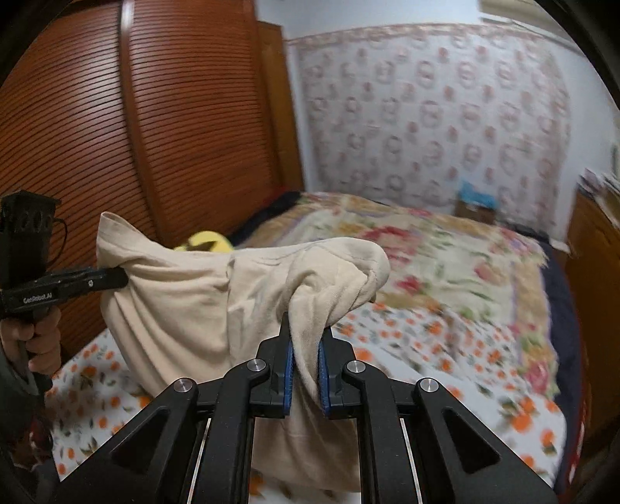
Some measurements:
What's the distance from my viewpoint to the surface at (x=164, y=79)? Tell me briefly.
I'd say 60.9 centimetres.

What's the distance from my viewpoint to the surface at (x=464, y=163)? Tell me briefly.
I'd say 135.4 centimetres.

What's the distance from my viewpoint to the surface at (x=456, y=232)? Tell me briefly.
I'd say 93.1 centimetres.

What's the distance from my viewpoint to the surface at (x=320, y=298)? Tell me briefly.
I'd say 10.9 centimetres.

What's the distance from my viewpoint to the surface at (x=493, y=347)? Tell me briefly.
I'd say 42.9 centimetres.

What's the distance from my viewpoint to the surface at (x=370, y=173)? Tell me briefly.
I'd say 186.2 centimetres.

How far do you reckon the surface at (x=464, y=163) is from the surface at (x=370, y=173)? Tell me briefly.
They're about 79.8 centimetres apart.

